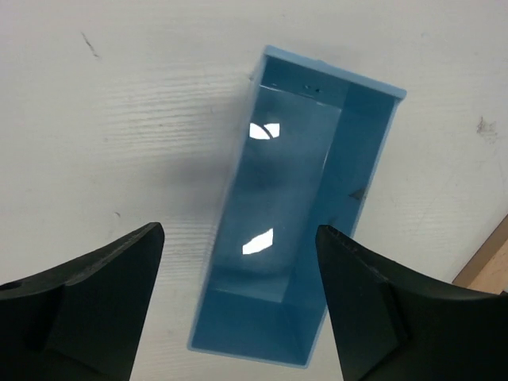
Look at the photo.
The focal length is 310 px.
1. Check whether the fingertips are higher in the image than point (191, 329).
Yes.
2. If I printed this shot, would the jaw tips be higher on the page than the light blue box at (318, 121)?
No.
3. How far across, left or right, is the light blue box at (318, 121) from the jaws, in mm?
53 millimeters to the right.
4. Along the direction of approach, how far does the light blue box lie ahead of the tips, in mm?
100 millimeters.
